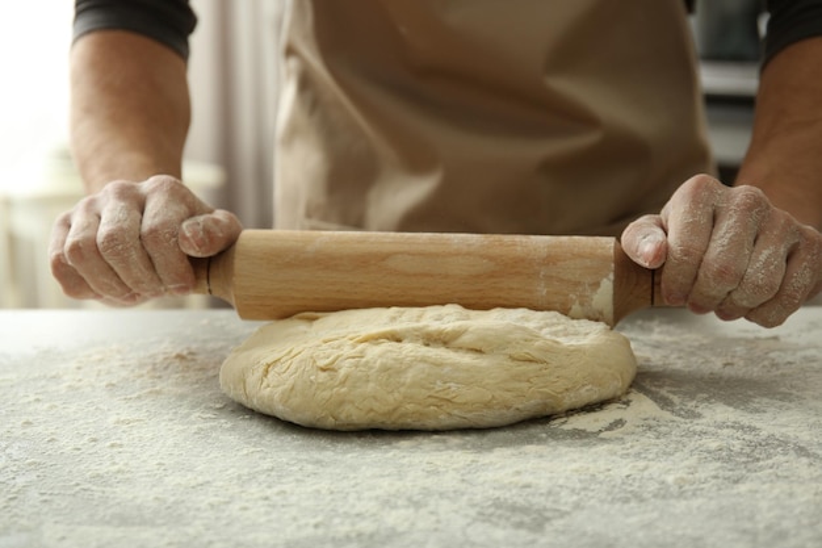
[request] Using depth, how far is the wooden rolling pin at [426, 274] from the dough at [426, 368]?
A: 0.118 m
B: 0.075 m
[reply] B
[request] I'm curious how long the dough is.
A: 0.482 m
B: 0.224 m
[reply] B
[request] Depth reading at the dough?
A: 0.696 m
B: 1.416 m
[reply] A
